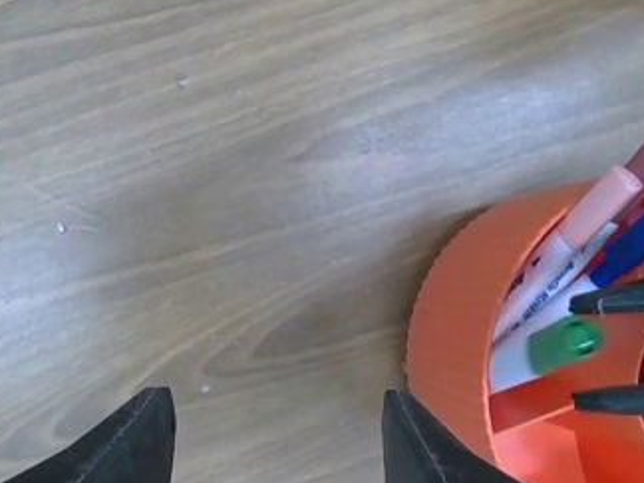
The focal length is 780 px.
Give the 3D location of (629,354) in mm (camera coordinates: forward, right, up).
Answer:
(261, 104, -38)

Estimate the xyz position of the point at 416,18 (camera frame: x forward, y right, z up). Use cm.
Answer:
(36.9, 4.3, 10.2)

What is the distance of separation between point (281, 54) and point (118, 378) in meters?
0.161

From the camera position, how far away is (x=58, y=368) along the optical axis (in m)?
0.331

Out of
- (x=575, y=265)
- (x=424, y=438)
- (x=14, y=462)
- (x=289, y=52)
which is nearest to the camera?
(x=424, y=438)

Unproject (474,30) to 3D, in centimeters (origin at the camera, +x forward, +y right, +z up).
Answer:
(37.6, 7.1, 9.8)

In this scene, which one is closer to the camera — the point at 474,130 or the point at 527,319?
the point at 527,319

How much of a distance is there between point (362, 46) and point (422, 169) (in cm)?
6.2

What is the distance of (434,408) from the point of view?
12.25 inches

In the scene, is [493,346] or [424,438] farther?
[493,346]

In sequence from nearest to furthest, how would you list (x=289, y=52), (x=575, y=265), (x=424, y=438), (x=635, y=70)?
(x=424, y=438)
(x=575, y=265)
(x=289, y=52)
(x=635, y=70)

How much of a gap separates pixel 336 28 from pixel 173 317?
0.149 meters

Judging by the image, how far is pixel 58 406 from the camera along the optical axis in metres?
0.330

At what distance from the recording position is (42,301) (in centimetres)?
33.0

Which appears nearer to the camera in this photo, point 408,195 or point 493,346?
point 493,346

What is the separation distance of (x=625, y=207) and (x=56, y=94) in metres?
0.230

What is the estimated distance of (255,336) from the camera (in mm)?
350

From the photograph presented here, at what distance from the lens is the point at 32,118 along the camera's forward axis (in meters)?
0.330

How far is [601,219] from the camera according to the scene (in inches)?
10.66

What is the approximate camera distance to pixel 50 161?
0.331 meters

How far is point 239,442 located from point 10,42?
0.648 feet

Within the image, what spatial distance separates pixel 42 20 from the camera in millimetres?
332

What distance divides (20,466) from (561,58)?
1.028 feet
